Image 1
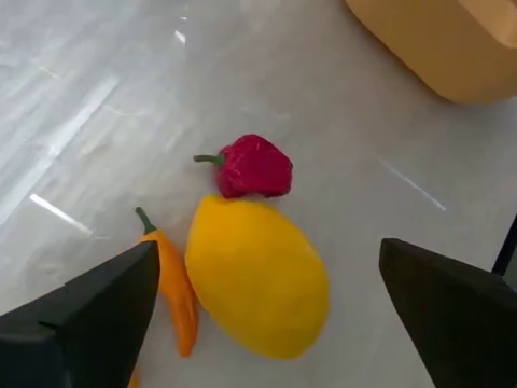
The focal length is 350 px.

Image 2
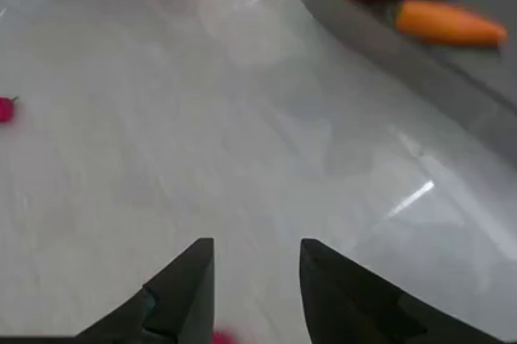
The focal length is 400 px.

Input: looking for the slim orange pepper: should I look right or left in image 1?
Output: Left
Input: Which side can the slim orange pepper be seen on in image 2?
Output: Right
